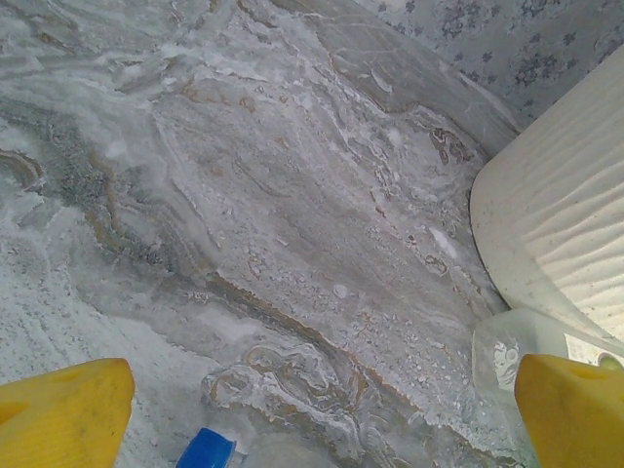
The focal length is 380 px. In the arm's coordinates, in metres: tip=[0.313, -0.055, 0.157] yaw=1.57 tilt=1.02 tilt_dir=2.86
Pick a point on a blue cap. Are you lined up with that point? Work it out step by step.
Blue cap: pixel (207, 450)
Where the gripper would land, going straight down: (214, 416)
Offset right in the picture ~ -0.007 m
Offset up in the picture ~ -0.016 m
Picture right, in the arm's axes = (cos(yaw), sin(yaw)) = (cos(1.57), sin(1.57)) = (0.001, 1.000)
Picture up, in the arm's axes = (-sin(yaw), cos(yaw)) = (-1.000, 0.001)
Move = offset right * picture right + offset up * picture up = -0.007 * (0.001, 1.000) + (-0.016) * (-1.000, 0.001) = (0.016, -0.007) m
Goal = tip + move = (0.313, -0.055) + (0.016, -0.007) = (0.329, -0.062) m
Distance to move = sqrt(0.016**2 + (-0.007)**2) = 0.017 m
Lined up (within 0.02 m)? 0.017 < 0.02, so yes
